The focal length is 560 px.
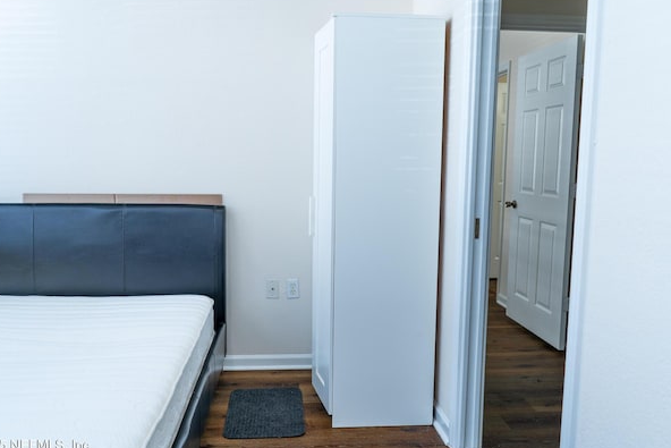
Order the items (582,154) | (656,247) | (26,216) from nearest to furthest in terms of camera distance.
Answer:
(656,247)
(582,154)
(26,216)

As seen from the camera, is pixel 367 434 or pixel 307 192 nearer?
pixel 367 434

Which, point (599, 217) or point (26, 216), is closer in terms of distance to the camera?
point (599, 217)

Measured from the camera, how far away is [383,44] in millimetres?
2368

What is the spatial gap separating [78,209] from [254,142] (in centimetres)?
97

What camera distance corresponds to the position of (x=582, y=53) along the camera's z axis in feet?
11.0

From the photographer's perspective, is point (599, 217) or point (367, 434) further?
point (367, 434)

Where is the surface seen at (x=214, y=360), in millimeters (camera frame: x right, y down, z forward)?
(-578, 651, 2678)

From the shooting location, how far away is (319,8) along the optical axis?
9.71 ft

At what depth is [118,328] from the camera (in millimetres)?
2278

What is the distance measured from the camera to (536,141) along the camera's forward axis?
12.6 ft

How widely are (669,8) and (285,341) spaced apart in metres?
2.48

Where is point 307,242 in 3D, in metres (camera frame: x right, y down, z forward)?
(-0.15, 0.10, 3.10)

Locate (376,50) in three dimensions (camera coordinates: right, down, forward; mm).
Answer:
(174, -731, 2369)

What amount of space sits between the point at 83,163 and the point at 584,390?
260 centimetres

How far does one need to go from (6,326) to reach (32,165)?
3.34 feet

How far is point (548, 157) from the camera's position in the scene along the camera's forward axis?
12.1 ft

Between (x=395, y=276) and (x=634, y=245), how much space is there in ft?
4.34

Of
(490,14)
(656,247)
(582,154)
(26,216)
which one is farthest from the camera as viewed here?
(26,216)

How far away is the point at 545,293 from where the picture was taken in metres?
3.68

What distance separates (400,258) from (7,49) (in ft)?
7.45

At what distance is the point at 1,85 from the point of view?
2887 mm

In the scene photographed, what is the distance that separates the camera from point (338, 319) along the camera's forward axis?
2488mm
